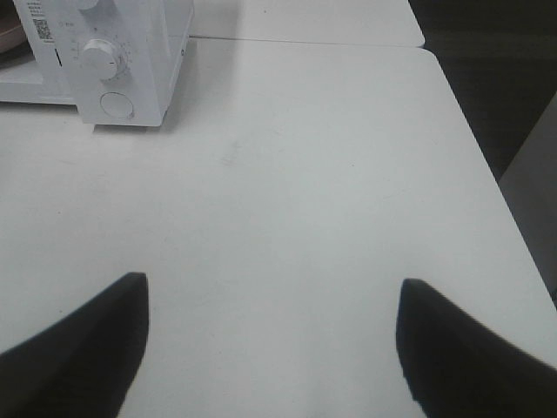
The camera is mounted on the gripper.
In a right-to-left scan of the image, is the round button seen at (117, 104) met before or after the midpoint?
After
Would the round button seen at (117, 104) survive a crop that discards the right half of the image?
Yes
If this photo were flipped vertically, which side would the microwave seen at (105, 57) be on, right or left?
Left
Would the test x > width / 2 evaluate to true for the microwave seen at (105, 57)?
No
